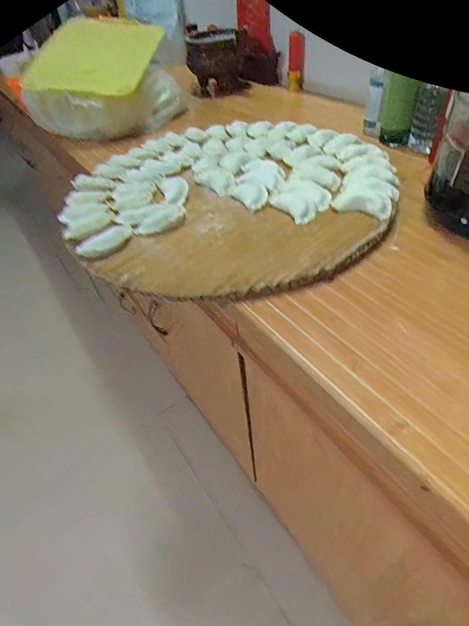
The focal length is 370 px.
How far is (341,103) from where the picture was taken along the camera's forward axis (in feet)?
2.856

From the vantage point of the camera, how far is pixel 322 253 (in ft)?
1.283

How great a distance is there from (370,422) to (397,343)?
92mm

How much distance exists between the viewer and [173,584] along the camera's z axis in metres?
0.887

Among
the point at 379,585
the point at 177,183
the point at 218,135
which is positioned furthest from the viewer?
the point at 379,585

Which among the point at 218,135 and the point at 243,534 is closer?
the point at 218,135

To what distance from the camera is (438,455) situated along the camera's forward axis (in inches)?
10.13

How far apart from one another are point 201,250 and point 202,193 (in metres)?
0.127

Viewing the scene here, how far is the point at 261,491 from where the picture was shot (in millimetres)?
950

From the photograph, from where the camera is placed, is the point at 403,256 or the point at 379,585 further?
the point at 379,585

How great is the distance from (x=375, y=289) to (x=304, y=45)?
0.703 metres

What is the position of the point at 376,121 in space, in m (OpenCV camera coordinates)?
(0.237, -0.320, 0.620)

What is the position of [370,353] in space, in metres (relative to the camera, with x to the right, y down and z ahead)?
(0.120, 0.036, 0.325)

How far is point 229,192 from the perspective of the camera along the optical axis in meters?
0.494

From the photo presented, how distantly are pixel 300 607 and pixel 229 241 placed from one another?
85.1 cm

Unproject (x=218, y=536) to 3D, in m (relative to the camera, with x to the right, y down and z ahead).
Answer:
(-0.041, 0.564, 0.937)

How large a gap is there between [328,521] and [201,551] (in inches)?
12.76

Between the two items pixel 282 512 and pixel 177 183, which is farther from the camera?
pixel 282 512

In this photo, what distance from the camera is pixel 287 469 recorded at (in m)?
0.952

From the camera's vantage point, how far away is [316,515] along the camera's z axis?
2.956 ft

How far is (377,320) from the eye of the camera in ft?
1.143

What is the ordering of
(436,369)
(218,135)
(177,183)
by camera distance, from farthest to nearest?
(218,135)
(177,183)
(436,369)

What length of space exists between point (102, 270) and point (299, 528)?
0.815 metres
